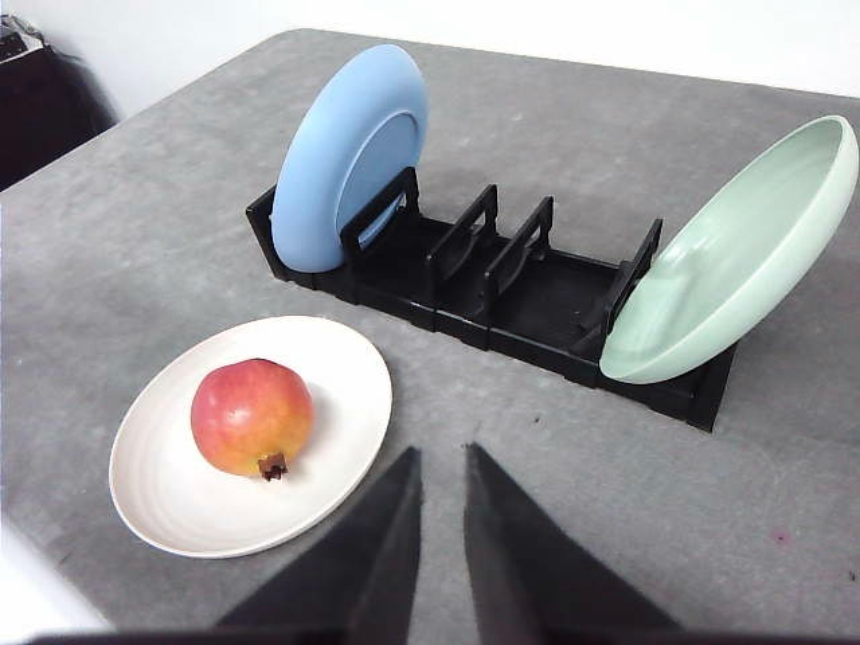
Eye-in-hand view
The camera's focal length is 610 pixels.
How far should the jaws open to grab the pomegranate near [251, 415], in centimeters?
7.8 cm wide.
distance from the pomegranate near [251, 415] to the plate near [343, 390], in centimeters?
Best guess: 9.4 cm.
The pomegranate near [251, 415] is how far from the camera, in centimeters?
I'd estimate 38.5 cm.
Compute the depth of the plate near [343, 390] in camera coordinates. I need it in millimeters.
I'd say 468 mm.
